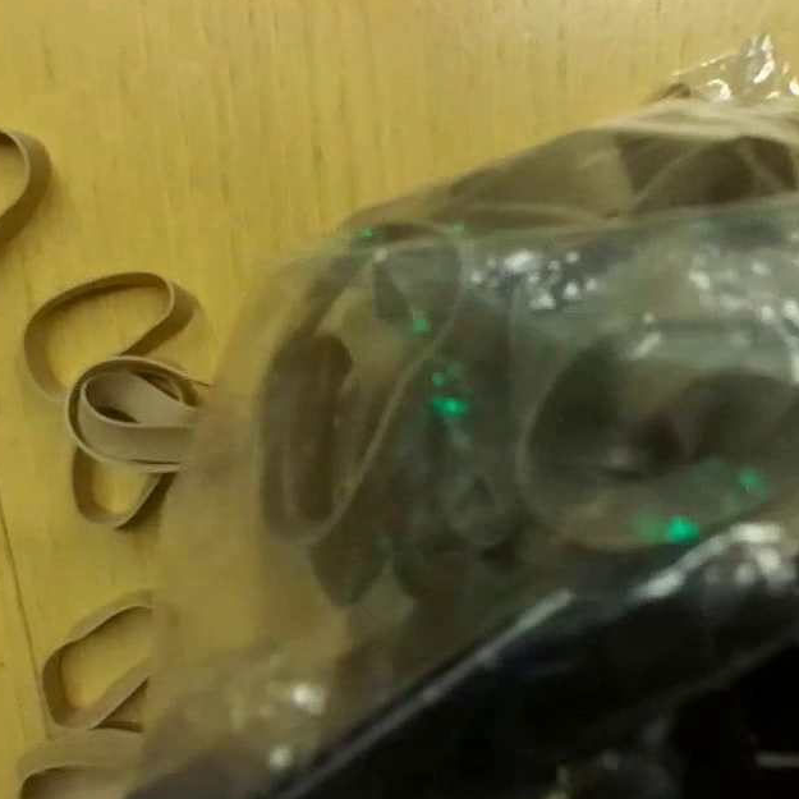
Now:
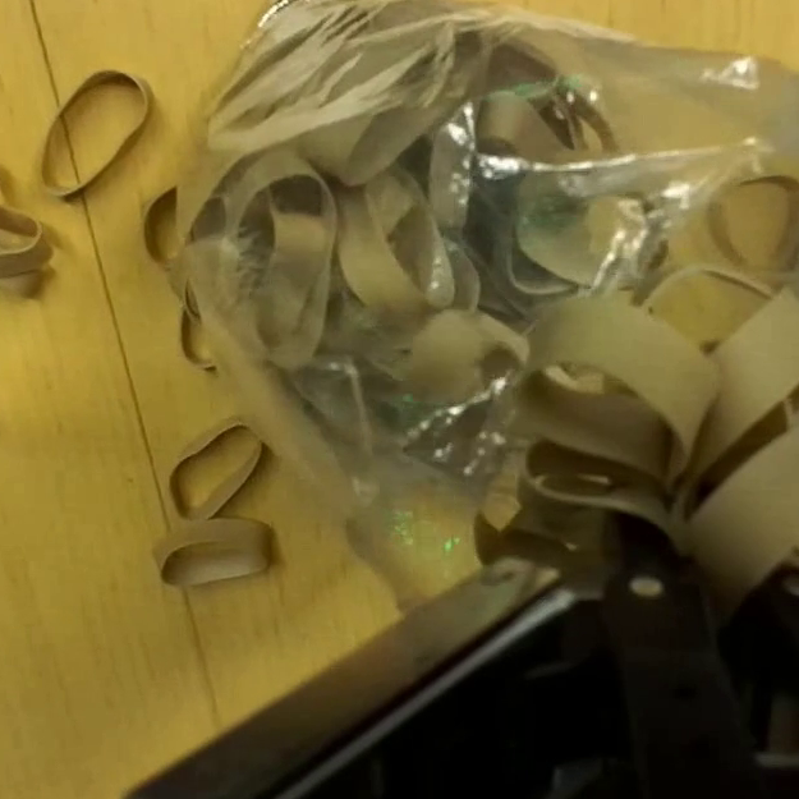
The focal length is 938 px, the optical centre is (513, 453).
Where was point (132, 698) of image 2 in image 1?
out of view
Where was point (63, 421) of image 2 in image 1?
out of view
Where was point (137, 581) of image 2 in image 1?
out of view
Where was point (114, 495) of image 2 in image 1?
out of view
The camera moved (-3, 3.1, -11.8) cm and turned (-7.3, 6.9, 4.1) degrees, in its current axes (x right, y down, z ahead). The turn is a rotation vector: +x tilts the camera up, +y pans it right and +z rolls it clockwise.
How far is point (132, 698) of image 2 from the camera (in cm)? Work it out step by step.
In image 1: out of view, so can't triangulate
Estimated depth ≈ 44.6 cm
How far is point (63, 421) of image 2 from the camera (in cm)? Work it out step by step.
In image 1: out of view, so can't triangulate
Estimated depth ≈ 38.9 cm
